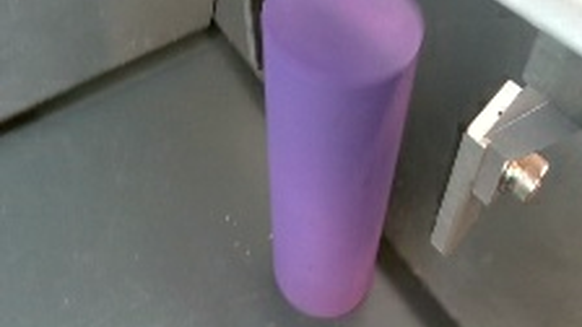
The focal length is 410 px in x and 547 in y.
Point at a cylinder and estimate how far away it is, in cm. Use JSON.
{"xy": [344, 40], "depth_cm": 12.0}
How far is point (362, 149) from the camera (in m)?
0.125
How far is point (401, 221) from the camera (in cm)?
19.4
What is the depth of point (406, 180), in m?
0.195
